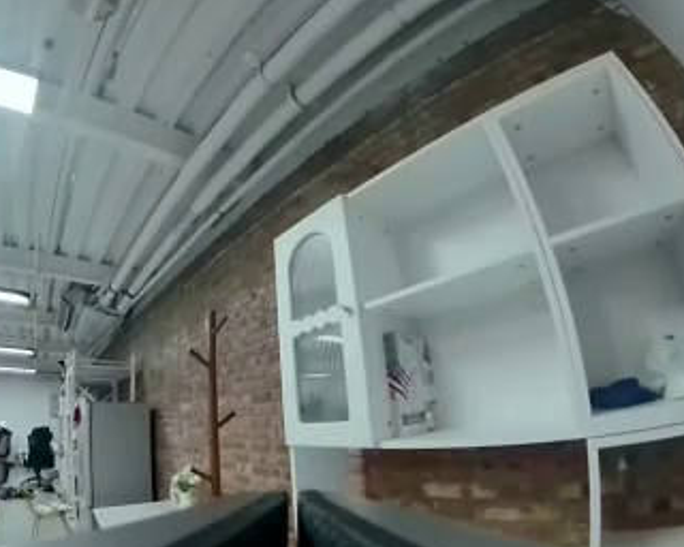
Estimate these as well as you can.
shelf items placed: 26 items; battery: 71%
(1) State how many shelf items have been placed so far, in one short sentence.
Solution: 26 items have been placed so far.
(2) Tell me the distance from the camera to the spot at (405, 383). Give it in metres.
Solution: 0.74
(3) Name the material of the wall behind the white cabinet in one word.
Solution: Brick
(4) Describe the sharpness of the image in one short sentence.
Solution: The image is somewhat soft and lacks fine detail.
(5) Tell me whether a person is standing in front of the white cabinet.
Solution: No, nobody is standing in front of the cabinet.
